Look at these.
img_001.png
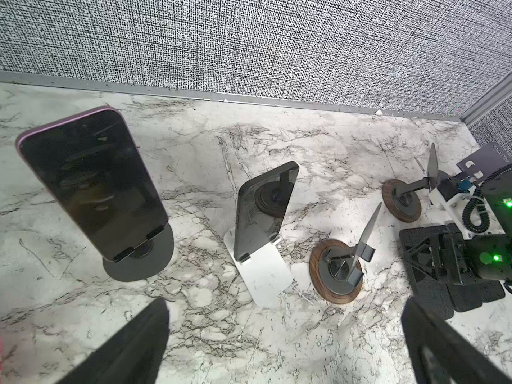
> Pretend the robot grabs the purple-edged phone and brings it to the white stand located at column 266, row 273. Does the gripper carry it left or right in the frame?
right
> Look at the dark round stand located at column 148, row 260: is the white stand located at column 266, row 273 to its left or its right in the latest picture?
right
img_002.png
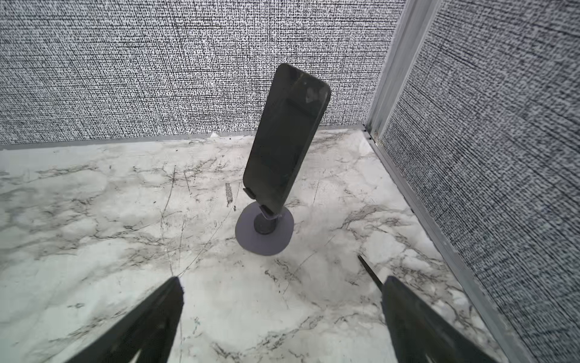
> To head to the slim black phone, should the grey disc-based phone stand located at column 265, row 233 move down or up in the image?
up
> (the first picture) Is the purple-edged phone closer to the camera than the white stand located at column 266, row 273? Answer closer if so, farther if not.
closer
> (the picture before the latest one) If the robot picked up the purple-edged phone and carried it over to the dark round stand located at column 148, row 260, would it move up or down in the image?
down
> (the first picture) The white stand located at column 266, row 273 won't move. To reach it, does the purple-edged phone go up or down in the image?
down
